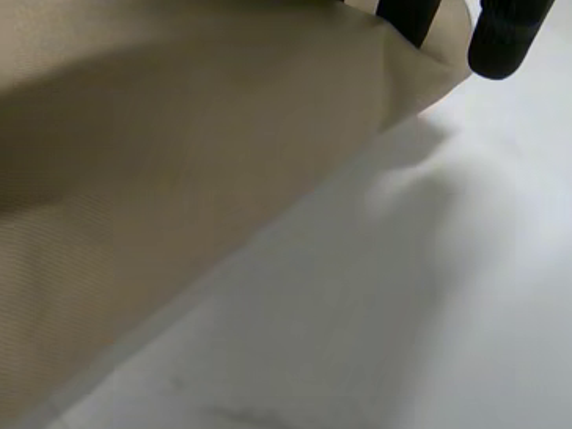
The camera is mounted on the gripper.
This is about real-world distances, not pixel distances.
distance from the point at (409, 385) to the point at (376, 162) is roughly 8.5 centimeters
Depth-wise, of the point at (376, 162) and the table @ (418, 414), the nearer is the table @ (418, 414).
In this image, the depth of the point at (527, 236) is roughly 19.8 centimeters.
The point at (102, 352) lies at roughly 11.5 centimeters from the camera.
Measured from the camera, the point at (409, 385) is 13.5 centimeters away.
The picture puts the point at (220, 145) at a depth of 12.3 centimeters.
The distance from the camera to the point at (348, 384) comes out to 12.9 centimeters.
